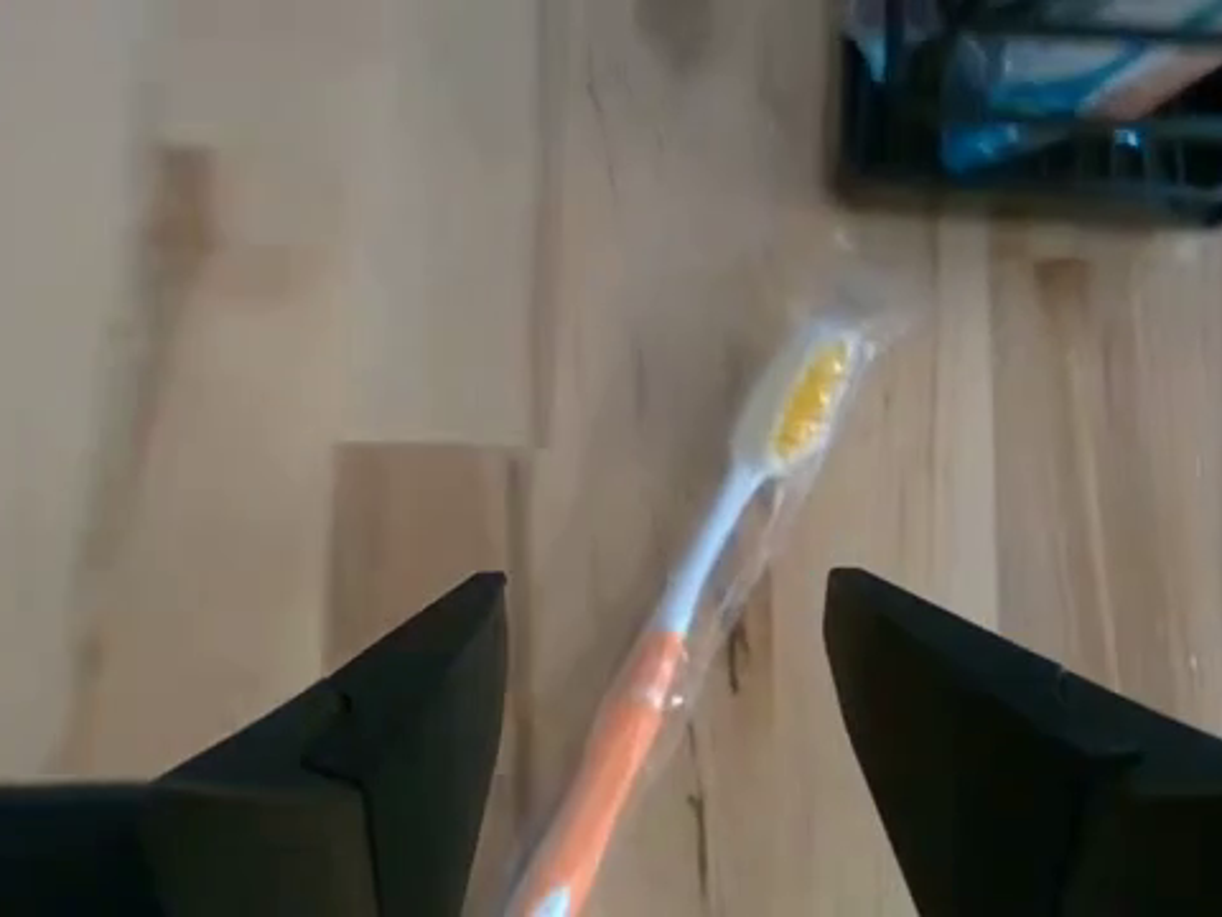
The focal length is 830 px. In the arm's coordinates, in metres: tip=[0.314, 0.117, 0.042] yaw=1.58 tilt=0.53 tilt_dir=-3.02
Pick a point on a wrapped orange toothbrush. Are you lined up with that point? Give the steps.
Wrapped orange toothbrush: pixel (719, 551)
Where the gripper would land: (674, 597)
Offset right in the picture ≈ 0.009 m
Offset up in the picture ≈ 0.009 m
Picture right, in the arm's axes = (cos(yaw), sin(yaw)) = (cos(1.58), sin(1.58)) = (-0.009, 1.000)
Picture up, in the arm's axes = (-sin(yaw), cos(yaw)) = (-1.000, -0.009)
Move = offset right × picture right + offset up × picture up = 0.009 × (-0.009, 1.000) + 0.009 × (-1.000, -0.009) = (-0.009, 0.009) m
Target = tip + move = (0.314, 0.117) + (-0.009, 0.009) = (0.305, 0.126) m
Length of the move = √((-0.009)² + 0.009²) = 0.013 m
Lined up (within 0.02 m)? 0.013 < 0.02, so yes
